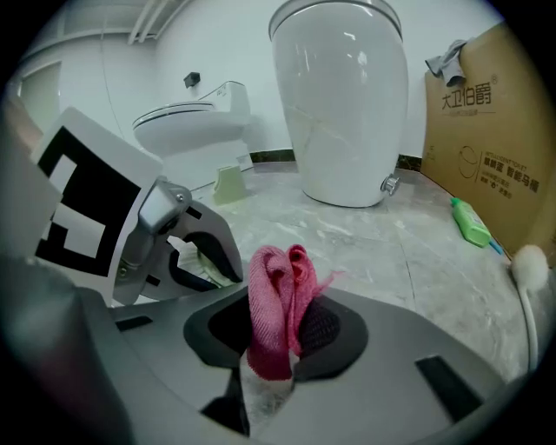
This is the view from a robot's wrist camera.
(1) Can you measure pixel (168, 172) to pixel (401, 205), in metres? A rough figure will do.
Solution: It comes to 0.96 metres.
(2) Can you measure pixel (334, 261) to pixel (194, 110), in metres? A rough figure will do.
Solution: It comes to 0.79 metres.
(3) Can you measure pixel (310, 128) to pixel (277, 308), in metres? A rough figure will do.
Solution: It comes to 0.28 metres.
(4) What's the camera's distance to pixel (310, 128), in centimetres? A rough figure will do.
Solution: Depth: 22 centimetres.
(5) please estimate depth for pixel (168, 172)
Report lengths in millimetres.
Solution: 526 millimetres or so.
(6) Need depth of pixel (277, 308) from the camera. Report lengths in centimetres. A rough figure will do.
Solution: Maybe 7 centimetres.
